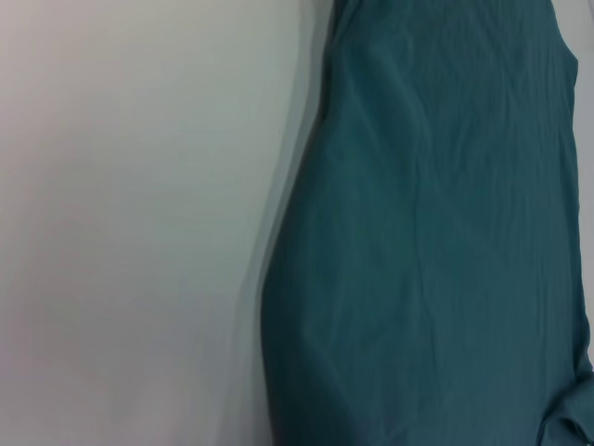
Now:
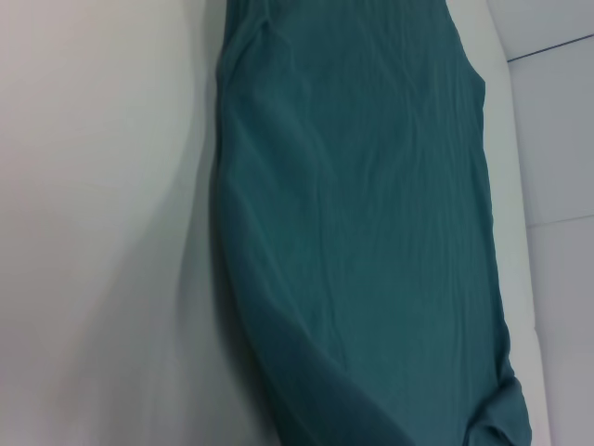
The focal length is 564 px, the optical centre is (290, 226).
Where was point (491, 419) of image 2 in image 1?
[567, 411]
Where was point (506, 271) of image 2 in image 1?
[586, 262]
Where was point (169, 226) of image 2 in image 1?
[279, 177]
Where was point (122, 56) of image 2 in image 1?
out of view
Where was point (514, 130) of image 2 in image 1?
out of view
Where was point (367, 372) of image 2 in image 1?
[454, 349]
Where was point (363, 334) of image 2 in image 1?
[452, 310]
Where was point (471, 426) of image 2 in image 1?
[547, 417]
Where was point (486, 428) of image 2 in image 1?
[562, 420]
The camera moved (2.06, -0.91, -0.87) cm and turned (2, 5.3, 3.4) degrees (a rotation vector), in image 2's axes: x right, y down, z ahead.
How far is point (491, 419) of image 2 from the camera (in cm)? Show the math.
Same point in image 1: (567, 411)
Lens distortion: small
Corrected for the turn = (567, 411) rotated by (-2, -5.3, -3.4) degrees = (518, 410)
Parallax in x = 518 - 491 = 27 px
Pixels from centre = 518 - 290 = 228 px
Depth = (focal length × move right - pixels from centre × move ahead) / parallax = (564 × 2.06 - 228 × (-0.87)) / 27 = (1161.84 - (-198.36)) / 27 = 1360.2 / 27 = 50.4 cm
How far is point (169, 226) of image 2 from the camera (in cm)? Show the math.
Same point in image 1: (279, 177)
Lens distortion: small
Corrected for the turn = (279, 177) rotated by (-2, -5.3, -3.4) degrees = (224, 199)
Parallax in x = 224 - 169 = 55 px
Pixels from centre = 224 - 290 = -66 px
Depth = (focal length × move right - pixels from centre × move ahead) / parallax = (564 × 2.06 - (-66) × (-0.87)) / 55 = (1161.84 - 57.42) / 55 = 1104.42 / 55 = 20.1 cm
